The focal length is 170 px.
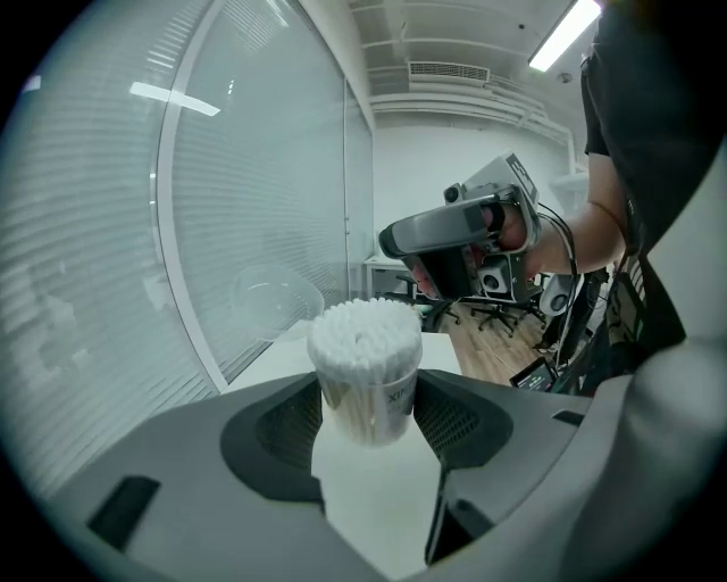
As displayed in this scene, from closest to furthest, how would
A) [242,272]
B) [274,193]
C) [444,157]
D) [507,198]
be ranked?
[507,198] < [242,272] < [274,193] < [444,157]

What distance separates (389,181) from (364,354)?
92.71 inches

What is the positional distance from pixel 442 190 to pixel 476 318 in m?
1.692

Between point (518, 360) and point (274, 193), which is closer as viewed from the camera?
point (274, 193)

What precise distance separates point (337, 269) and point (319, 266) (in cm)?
24.2

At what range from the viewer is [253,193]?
43.0 cm

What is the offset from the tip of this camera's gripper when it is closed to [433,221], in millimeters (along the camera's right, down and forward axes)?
(42, -104, 4)

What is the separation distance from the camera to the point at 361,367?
6.1 centimetres

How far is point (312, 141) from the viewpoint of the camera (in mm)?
653

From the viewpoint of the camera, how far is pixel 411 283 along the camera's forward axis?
156.5 cm

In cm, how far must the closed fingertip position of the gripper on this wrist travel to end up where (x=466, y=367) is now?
153.5

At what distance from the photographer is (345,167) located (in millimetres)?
1058

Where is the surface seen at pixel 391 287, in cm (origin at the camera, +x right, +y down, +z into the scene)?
(29.5, -3.6, 188.3)

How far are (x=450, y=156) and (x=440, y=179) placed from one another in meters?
0.364

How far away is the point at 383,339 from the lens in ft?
0.225

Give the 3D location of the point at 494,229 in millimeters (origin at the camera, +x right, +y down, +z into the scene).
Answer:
(113, -53, 124)

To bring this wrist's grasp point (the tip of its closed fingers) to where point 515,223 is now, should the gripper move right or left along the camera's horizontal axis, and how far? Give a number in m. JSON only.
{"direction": "right", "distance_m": 0.128}

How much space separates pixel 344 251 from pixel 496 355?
5.431ft

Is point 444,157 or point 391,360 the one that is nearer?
point 391,360

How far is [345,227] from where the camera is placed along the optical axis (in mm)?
1180

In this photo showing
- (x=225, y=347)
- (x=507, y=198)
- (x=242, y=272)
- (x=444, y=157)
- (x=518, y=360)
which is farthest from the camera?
(x=444, y=157)

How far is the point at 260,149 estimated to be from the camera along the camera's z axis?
40.4cm

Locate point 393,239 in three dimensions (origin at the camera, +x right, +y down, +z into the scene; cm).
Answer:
(2.1, -3.7, 12.1)

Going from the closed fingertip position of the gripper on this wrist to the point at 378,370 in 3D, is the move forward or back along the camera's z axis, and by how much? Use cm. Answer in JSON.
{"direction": "back", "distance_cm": 4.9}

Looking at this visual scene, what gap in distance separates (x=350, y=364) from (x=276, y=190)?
66.9cm

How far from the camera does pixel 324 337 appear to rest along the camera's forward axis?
0.072m

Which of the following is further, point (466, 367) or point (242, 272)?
point (466, 367)
